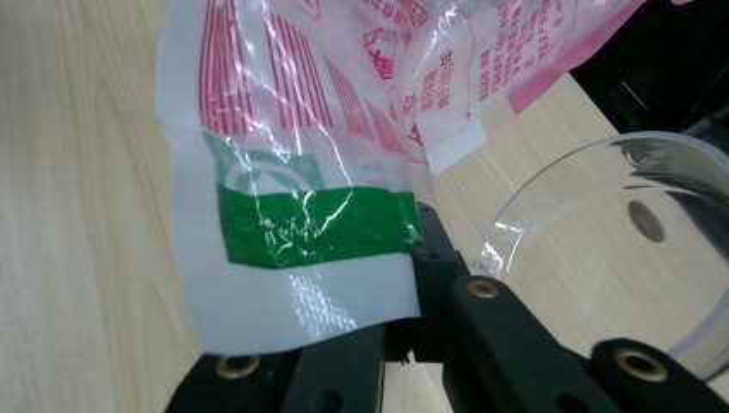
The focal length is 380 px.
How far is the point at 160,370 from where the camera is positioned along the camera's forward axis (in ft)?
0.585

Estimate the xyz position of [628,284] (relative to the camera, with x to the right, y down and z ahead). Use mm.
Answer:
(238, 71, 333)

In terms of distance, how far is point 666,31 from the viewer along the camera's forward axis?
130.4 cm

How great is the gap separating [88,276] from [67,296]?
12 millimetres

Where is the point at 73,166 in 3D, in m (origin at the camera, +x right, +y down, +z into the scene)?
(-0.164, -0.023, 0.209)

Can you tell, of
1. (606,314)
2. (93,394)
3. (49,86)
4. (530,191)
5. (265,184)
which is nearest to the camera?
(265,184)

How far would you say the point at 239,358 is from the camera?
6.0 cm

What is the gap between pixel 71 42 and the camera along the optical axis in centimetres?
24.8

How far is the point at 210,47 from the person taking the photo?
6.9cm

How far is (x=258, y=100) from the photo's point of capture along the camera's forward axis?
0.070 metres

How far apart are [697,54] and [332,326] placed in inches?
83.94

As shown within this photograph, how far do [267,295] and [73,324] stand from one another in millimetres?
168

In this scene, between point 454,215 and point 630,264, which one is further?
point 630,264

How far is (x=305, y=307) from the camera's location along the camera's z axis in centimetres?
6.5

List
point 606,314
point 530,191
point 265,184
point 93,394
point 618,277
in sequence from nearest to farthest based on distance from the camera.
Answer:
1. point 265,184
2. point 530,191
3. point 93,394
4. point 606,314
5. point 618,277

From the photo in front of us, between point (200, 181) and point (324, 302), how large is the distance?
0.101ft

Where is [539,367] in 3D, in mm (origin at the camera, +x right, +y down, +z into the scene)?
(25, 23, 53)

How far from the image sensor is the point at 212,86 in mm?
69

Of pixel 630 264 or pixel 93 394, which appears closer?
pixel 93 394

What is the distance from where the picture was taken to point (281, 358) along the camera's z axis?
0.061 meters

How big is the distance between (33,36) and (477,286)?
31.3 centimetres

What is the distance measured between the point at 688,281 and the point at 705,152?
37.8cm

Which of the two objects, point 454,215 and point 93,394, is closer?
point 93,394
